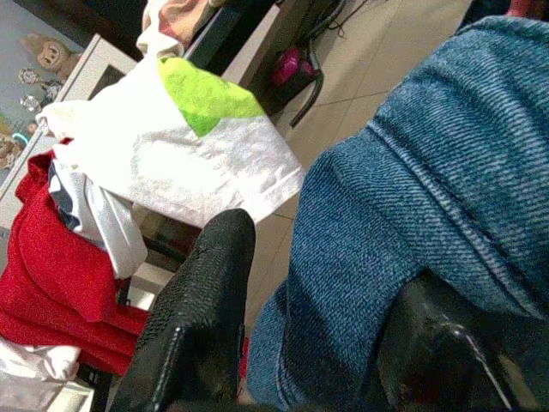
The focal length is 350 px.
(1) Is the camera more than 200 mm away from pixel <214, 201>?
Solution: Yes.
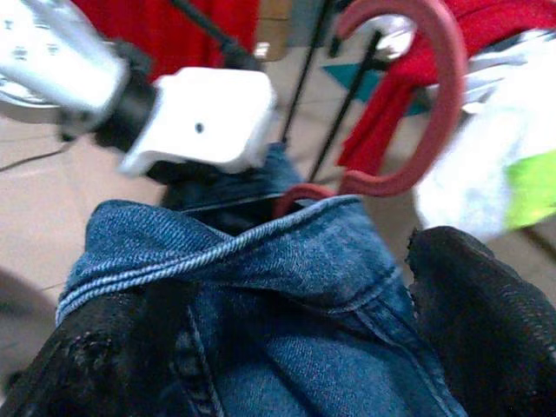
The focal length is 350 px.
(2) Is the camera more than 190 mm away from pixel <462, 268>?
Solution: No.
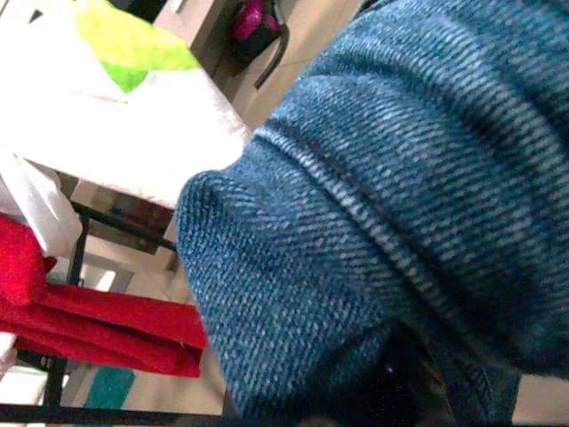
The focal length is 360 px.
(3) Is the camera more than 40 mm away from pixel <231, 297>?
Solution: Yes.
